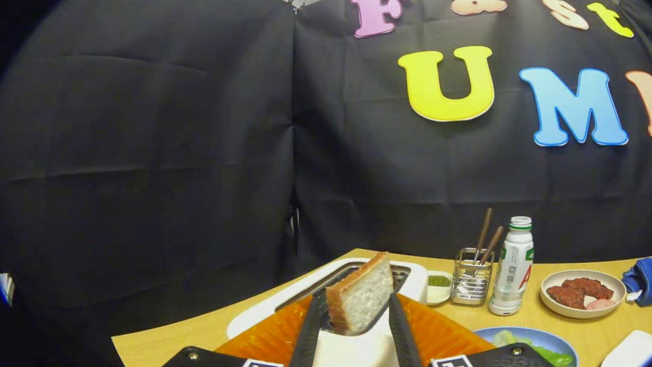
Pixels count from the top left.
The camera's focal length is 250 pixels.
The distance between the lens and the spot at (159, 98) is 57 centimetres.
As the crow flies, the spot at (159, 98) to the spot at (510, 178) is 104 centimetres.
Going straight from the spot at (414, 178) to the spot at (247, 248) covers 60 centimetres.
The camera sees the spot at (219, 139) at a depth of 73 centimetres.
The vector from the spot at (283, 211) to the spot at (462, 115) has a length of 72 centimetres.
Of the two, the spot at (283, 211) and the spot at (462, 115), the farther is the spot at (283, 211).
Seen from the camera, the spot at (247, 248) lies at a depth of 80 centimetres.
